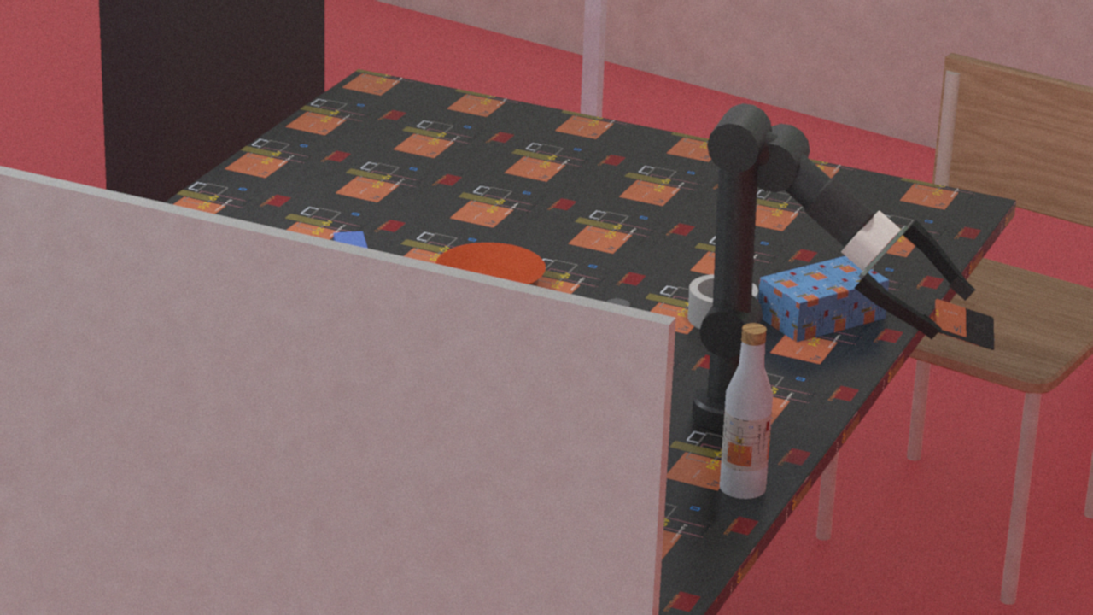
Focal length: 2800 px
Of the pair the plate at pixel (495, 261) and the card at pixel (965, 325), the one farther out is the plate.
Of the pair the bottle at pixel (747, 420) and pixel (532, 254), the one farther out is pixel (532, 254).
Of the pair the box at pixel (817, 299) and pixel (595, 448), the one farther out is the box at pixel (817, 299).
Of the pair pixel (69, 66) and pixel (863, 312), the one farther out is pixel (69, 66).
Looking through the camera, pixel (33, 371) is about 3.4 m away.
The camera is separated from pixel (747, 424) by 3.6 m.
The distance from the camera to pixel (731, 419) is 3.6 m.
